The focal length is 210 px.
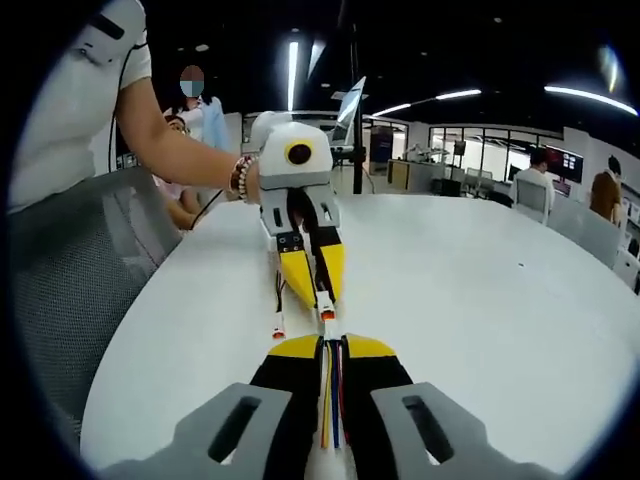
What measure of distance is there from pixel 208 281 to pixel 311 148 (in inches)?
7.56

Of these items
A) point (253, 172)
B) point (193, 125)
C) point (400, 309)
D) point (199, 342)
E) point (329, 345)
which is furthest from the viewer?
point (193, 125)

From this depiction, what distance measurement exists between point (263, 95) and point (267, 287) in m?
5.844

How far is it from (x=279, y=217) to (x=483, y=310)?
0.241 metres

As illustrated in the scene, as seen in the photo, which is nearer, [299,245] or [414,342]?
[414,342]

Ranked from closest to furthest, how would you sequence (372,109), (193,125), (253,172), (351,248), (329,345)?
(329,345) → (253,172) → (351,248) → (193,125) → (372,109)

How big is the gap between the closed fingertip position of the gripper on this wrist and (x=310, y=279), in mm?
60

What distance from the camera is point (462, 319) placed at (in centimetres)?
17.1

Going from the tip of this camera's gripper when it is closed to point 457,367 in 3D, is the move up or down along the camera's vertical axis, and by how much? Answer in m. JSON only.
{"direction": "down", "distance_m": 0.042}

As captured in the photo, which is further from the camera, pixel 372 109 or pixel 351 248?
pixel 372 109

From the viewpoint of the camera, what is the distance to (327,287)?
18.1 centimetres

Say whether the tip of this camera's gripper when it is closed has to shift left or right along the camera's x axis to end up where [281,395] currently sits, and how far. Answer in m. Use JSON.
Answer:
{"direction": "left", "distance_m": 0.026}

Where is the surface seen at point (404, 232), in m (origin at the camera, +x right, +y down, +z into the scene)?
(0.144, -0.022, 0.378)

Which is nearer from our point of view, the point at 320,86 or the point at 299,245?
the point at 299,245

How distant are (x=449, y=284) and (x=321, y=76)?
4914 millimetres

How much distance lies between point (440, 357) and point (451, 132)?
6833 millimetres

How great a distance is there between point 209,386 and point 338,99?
6207 millimetres

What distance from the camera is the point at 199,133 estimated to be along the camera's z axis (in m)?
0.998

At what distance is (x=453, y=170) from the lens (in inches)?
171.38

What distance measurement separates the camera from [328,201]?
22.3 centimetres

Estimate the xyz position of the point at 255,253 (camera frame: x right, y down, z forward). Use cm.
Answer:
(-10.4, 1.4, 29.5)

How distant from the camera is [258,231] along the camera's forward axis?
372mm

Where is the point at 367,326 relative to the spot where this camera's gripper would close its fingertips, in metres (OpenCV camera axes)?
(0.024, 0.017, 0.046)

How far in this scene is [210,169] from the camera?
275 mm

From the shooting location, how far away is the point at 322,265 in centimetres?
19.0

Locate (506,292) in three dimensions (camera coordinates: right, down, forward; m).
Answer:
(0.236, 0.064, 0.198)

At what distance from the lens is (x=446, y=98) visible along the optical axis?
3.650 m
